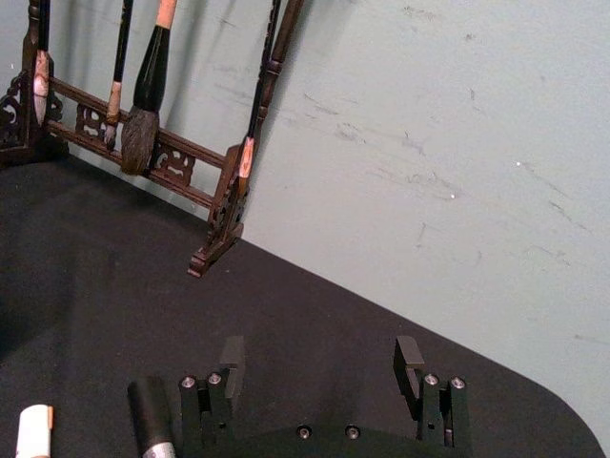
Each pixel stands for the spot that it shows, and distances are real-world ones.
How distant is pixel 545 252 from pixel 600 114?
13.0 centimetres

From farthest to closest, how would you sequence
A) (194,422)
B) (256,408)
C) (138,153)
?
(138,153) → (256,408) → (194,422)

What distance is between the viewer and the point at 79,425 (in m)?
0.22

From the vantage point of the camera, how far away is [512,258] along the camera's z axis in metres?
0.37

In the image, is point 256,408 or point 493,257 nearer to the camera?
point 256,408

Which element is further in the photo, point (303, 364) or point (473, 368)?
point (473, 368)

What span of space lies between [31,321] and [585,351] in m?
0.50

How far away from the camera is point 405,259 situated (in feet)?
1.33

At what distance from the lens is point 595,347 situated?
14.98 inches

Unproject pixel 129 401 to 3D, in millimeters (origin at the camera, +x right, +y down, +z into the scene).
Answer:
(-111, 110, 238)

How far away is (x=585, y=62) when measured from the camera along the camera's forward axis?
0.989ft

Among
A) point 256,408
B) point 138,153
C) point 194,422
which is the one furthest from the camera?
point 138,153

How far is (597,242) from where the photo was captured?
346mm

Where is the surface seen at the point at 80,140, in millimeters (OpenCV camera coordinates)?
(-237, -95, 398)

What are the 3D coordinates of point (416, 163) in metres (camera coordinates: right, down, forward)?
(0.111, -0.064, 0.368)

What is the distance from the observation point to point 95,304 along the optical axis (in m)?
0.29

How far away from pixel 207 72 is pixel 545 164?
0.34m

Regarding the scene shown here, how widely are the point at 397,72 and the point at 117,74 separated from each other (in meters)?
0.26

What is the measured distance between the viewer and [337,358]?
1.107 ft

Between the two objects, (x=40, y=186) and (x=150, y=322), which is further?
(x=40, y=186)

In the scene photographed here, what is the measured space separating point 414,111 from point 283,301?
223 mm

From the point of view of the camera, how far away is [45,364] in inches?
9.41
